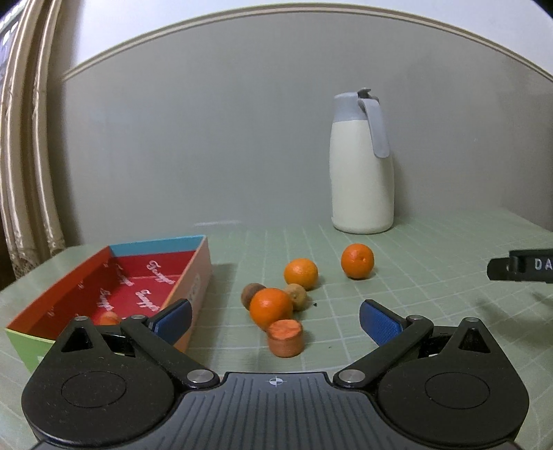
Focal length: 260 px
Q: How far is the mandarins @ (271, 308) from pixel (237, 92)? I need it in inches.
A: 19.4 inches
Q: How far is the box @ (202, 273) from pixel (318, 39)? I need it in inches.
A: 22.2 inches
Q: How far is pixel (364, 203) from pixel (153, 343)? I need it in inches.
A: 17.0 inches
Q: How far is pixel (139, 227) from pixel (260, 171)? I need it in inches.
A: 13.6 inches
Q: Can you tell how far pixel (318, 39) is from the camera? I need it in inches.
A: 18.3 inches
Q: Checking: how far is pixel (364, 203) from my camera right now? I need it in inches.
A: 17.4 inches
